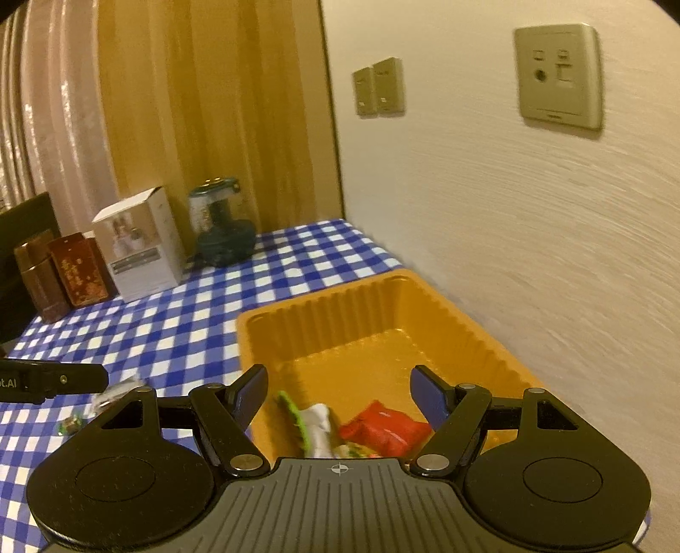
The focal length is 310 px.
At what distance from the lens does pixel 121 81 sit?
0.439m

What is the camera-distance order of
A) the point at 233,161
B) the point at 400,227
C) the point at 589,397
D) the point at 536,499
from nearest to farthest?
the point at 536,499
the point at 589,397
the point at 400,227
the point at 233,161

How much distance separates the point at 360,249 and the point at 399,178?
16.7cm

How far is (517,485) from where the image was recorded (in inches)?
1.80

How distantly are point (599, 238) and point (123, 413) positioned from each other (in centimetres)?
29.1

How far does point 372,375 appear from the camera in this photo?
327 millimetres

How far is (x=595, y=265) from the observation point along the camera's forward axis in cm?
19.0

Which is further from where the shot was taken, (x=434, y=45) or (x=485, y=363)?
(x=434, y=45)

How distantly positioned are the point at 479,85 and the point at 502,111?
0.139 ft

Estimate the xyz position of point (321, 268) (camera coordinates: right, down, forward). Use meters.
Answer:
(-0.029, -0.043, 0.548)

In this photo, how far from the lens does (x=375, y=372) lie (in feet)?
1.081

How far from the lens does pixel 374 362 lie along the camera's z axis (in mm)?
343

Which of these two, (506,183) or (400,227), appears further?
(400,227)

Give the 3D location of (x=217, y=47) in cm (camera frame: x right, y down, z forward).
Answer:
(-25.2, -51.4, 48.3)

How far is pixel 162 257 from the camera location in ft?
1.735

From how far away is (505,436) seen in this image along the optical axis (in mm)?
204

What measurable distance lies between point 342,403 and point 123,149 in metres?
0.657
